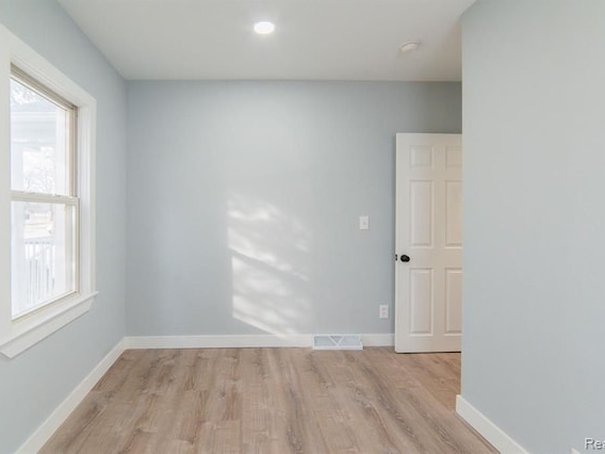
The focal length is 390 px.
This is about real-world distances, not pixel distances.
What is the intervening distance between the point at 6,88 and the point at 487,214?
8.14 feet

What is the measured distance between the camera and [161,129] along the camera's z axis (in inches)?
144

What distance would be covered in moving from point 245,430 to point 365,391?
0.94 metres

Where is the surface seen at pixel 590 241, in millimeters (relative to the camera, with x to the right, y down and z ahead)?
(1129, 56, 1504)

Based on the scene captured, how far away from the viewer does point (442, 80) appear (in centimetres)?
368

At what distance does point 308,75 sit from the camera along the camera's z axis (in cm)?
352

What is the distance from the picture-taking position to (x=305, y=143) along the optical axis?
12.1 feet

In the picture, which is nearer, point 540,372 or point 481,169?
point 540,372

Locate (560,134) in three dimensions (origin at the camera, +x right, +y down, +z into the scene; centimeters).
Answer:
(111, -40, 165)

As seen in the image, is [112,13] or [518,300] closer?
[518,300]

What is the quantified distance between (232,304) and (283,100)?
6.49 ft

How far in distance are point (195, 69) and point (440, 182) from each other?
2.41 meters

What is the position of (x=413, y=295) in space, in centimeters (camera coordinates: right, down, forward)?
(104, 64, 361)

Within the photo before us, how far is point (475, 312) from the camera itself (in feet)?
7.53

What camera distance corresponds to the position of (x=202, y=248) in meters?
3.69

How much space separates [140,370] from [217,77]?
260 cm

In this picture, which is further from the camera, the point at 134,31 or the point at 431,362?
the point at 431,362

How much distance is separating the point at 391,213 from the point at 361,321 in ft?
3.54

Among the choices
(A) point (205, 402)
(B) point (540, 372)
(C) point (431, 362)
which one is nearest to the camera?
(B) point (540, 372)

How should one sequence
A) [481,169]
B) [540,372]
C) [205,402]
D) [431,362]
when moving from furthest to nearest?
[431,362]
[205,402]
[481,169]
[540,372]

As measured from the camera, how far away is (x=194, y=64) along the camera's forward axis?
3261mm

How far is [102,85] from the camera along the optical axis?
307 centimetres

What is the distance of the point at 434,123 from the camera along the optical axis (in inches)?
146
